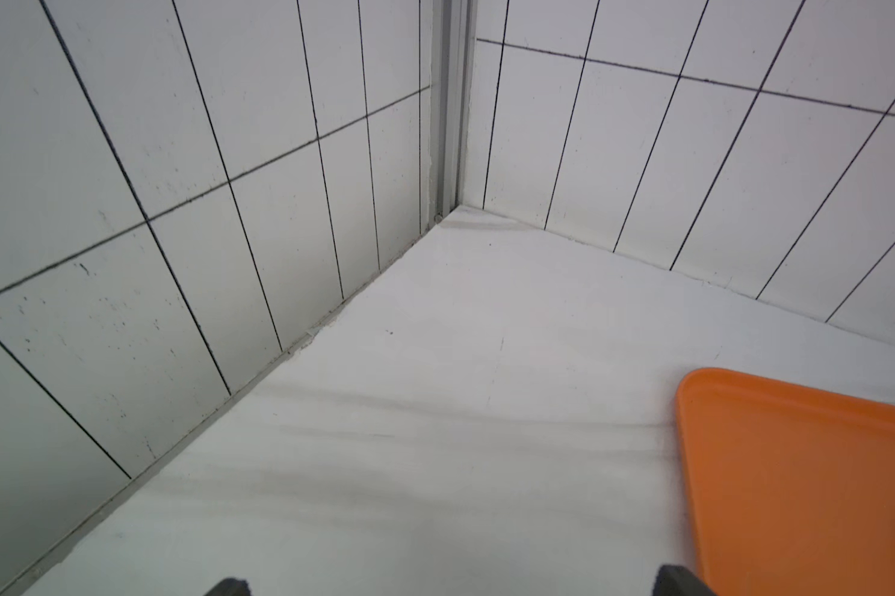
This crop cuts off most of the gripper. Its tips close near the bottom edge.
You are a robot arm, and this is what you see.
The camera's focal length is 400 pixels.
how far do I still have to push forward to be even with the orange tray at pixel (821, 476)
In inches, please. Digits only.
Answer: 5.1
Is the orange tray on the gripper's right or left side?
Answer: right
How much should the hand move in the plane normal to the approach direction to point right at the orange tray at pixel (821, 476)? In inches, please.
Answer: right 9.7, then down 3.4
